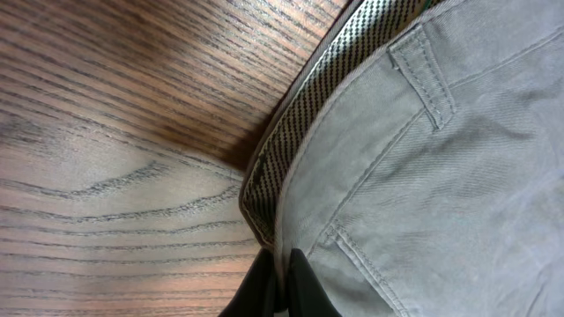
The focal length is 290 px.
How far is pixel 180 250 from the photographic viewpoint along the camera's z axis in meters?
0.120

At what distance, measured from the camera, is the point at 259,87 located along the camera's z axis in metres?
0.096

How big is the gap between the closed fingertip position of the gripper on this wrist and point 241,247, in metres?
0.039

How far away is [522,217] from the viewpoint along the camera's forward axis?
180 mm

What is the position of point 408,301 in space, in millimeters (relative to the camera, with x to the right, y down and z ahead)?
(81, 92, 183)

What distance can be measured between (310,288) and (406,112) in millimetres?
83

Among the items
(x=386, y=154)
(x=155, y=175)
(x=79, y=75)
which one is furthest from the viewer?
(x=386, y=154)

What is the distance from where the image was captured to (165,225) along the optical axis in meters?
0.112

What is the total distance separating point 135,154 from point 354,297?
13.8 centimetres

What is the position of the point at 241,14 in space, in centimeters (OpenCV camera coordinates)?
(-1.2, -4.2, 8.3)

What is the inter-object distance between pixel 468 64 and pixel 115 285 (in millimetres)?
172

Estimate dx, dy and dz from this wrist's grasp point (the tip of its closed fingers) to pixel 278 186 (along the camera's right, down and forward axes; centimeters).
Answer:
(-0.1, -2.4, 1.2)

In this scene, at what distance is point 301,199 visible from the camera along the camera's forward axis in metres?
0.119

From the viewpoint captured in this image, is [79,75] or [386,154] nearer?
[79,75]

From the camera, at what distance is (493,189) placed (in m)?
0.158

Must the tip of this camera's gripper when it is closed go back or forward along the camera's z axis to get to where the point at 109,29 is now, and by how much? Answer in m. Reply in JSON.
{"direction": "back", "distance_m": 0.020}

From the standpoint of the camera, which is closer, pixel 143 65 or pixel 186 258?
pixel 143 65

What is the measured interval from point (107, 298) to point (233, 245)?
0.057 m

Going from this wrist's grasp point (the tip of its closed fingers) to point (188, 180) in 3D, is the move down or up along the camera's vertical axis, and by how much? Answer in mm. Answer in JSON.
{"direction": "up", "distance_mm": 26}

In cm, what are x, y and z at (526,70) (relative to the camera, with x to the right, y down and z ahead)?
(10.8, -3.9, 12.5)

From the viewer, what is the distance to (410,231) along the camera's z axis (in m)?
0.152

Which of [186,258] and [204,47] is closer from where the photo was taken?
[204,47]

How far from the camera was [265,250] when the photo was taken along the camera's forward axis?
88 mm

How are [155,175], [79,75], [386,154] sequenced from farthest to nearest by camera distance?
[386,154] → [155,175] → [79,75]

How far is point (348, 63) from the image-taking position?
10.0 cm

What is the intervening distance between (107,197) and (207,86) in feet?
0.173

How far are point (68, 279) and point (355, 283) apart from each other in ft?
0.439
